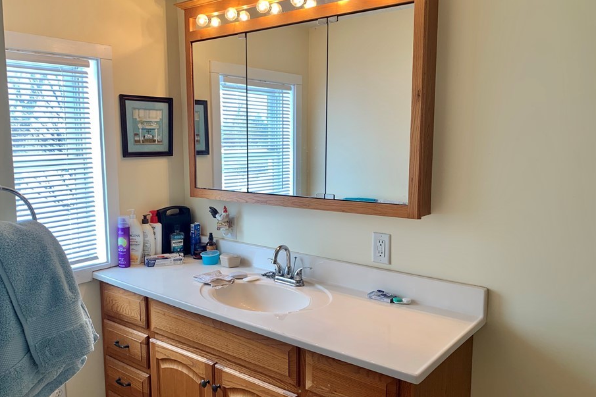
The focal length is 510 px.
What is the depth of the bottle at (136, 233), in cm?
234.9
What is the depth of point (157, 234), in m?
2.441
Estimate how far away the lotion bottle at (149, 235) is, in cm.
241.2
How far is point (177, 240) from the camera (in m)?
2.497
